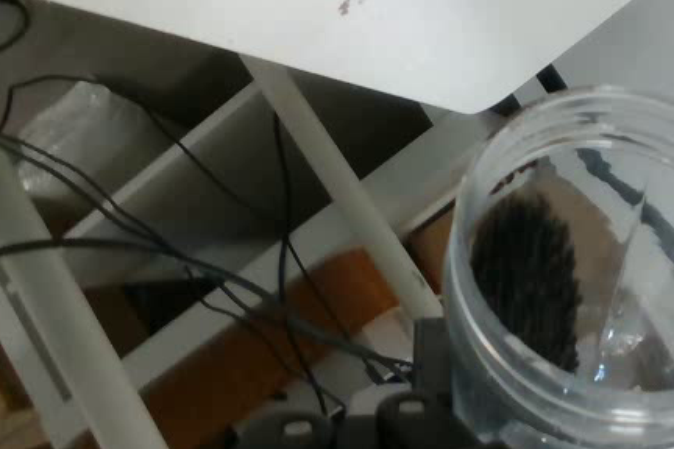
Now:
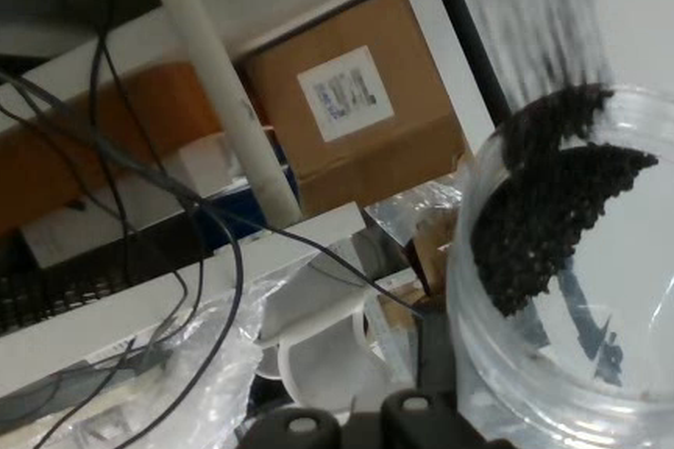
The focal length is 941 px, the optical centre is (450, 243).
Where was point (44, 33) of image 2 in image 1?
[238, 248]
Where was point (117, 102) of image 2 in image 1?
[307, 291]
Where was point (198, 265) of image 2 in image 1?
hidden
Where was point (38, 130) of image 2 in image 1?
[239, 330]
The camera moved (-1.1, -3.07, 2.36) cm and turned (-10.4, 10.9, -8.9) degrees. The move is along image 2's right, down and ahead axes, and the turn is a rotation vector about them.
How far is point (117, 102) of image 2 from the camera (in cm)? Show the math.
Match in image 1: (307, 291)
Lens distortion: small
Corrected for the turn = (307, 291) rotated by (10.4, -10.9, 8.9) degrees = (121, 79)
Shift in y = 79 − 102 = -23 px
Pixels from centre = 79 − 243 = -164 px
Depth = (focal length × move down − pixels from centre × move ahead) ÷ shift = (941 × (-3.07) − (-164) × 2.36) ÷ (-23) = (-2888.87 − (-387.04)) ÷ (-23) = -2501.83 ÷ (-23) = 108.8 cm
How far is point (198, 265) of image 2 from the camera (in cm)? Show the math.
Match in image 1: hidden, so can't triangulate
Estimated depth ≈ 75.4 cm
